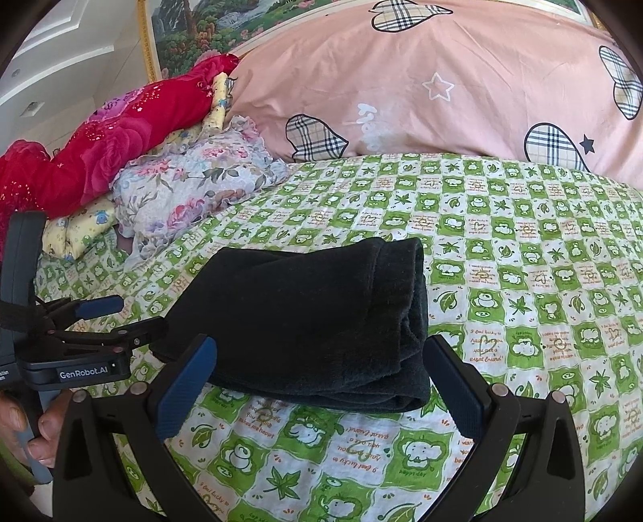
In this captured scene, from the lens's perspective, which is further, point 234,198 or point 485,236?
point 234,198

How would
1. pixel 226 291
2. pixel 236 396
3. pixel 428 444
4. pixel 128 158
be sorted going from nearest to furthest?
pixel 428 444 < pixel 236 396 < pixel 226 291 < pixel 128 158

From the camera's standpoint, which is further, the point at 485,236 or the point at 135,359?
the point at 485,236

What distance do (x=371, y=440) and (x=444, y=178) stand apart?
388 millimetres

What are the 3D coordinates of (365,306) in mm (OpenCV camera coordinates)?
(31, 28, 160)

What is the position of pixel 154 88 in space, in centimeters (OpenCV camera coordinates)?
(-42.7, -46.0, 40.9)

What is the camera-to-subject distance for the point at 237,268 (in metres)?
0.24

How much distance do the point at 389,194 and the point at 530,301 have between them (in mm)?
266

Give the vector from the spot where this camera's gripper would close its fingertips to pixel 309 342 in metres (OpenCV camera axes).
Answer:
(-0.007, 0.013, 0.021)

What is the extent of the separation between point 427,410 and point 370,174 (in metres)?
0.40

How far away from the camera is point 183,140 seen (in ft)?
1.88

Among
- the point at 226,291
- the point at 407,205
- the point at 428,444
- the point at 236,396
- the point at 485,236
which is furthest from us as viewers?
the point at 407,205

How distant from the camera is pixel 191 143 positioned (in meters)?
0.50

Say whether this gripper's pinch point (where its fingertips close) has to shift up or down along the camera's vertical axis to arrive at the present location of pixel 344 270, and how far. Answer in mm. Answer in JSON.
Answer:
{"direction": "up", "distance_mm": 33}

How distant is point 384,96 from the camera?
39.3 centimetres

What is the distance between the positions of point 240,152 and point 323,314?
0.56 meters

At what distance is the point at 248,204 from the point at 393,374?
440 mm

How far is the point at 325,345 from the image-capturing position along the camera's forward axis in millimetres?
143

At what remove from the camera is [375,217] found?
1.156 ft

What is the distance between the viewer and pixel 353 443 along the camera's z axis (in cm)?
13.4

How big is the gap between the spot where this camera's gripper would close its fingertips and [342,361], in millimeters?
20

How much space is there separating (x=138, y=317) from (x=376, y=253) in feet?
1.12

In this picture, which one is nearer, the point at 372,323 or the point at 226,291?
the point at 372,323

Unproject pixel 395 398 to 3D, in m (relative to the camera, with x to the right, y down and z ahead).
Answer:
(0.051, 0.090, 0.143)

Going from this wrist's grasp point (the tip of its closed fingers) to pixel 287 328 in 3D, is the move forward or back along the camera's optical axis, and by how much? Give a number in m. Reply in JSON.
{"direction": "forward", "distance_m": 0.035}

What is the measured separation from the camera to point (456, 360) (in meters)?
0.08

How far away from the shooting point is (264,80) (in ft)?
1.54
